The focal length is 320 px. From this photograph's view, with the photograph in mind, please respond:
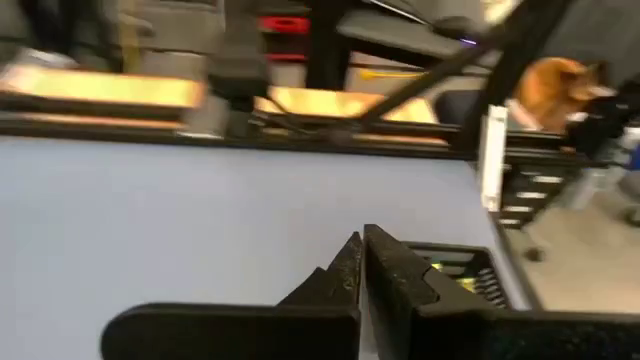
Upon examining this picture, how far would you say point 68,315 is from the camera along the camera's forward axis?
0.301 meters

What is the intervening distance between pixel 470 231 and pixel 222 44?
15.47 inches

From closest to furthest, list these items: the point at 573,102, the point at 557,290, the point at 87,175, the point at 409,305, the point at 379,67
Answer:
the point at 409,305 < the point at 87,175 < the point at 379,67 < the point at 573,102 < the point at 557,290

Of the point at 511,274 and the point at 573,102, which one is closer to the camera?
the point at 511,274

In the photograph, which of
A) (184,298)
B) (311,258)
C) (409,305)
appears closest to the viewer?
(409,305)

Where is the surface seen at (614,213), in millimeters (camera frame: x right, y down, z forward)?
(1351, 140, 1482)

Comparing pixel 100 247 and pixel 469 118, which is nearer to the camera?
pixel 100 247

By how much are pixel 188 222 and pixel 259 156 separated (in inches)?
5.52

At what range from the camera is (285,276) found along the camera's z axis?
1.170 feet

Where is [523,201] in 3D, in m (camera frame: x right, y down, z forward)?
(0.379, 0.035, 0.607)

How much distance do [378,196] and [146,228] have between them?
0.968 feet

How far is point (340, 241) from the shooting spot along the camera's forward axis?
396 millimetres

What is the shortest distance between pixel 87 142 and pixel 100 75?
0.548 feet

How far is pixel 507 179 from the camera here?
56.3 cm

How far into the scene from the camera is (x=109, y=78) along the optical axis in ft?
1.785

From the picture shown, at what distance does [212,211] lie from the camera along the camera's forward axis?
40.0cm

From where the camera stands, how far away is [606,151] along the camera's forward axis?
538 millimetres

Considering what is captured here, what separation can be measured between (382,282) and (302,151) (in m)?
0.424

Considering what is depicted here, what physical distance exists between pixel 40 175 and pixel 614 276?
1756 mm

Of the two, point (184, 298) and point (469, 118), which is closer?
point (184, 298)

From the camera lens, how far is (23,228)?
352 mm

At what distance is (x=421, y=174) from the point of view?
1.620 ft

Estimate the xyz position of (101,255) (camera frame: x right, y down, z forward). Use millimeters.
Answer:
(-237, 78, 344)
